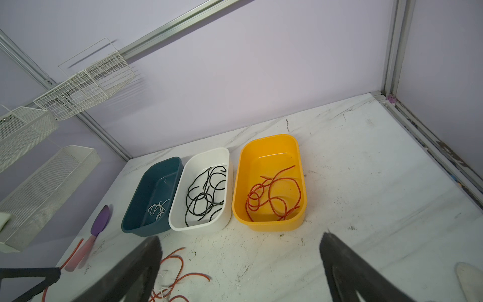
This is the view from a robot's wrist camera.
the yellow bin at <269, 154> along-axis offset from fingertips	39.9cm
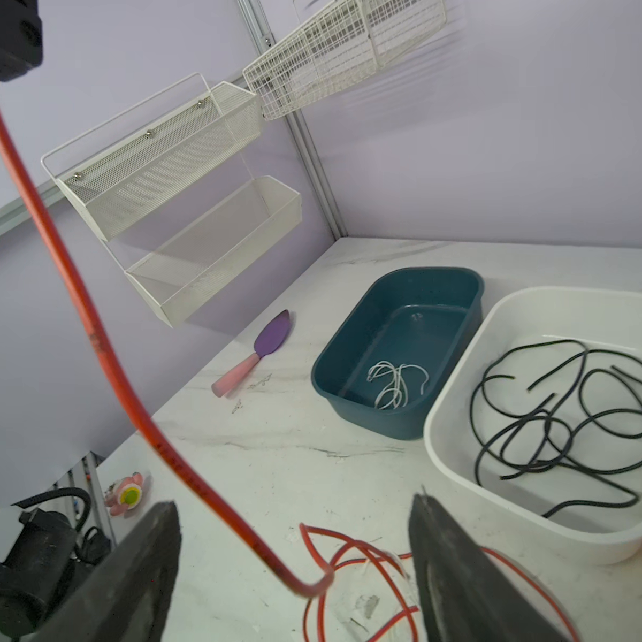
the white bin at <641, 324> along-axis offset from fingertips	24.1cm
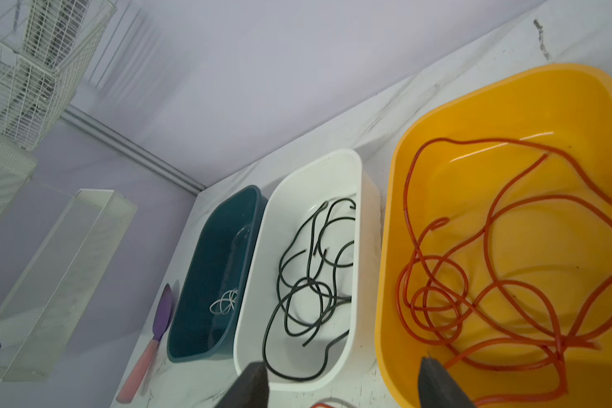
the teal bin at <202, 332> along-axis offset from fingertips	25.4cm
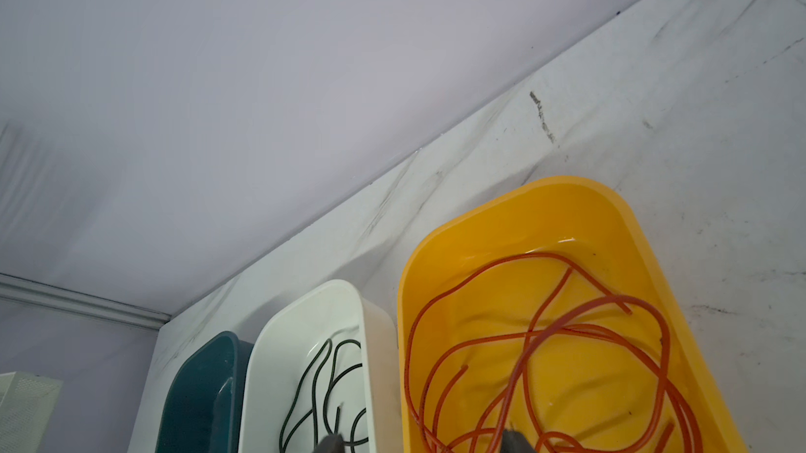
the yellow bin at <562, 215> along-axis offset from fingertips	16.1cm
